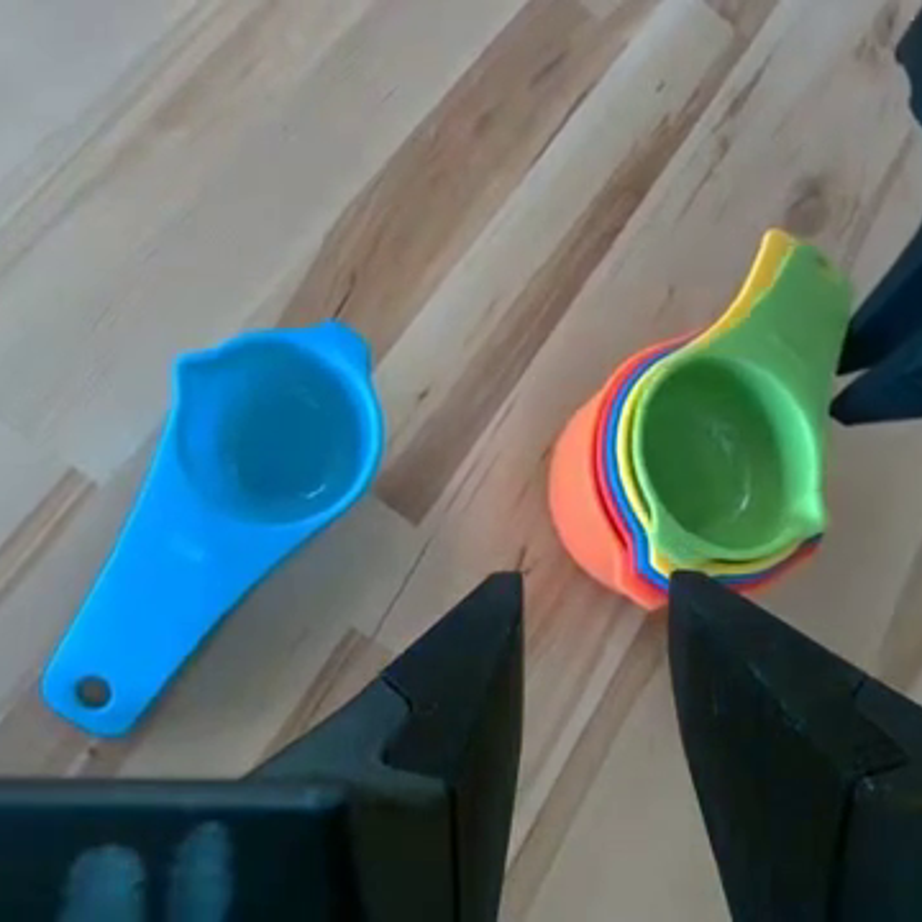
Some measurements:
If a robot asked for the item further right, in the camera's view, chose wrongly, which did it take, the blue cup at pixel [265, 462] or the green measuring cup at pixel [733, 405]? The blue cup
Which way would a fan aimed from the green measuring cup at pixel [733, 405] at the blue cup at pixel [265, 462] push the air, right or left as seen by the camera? Left
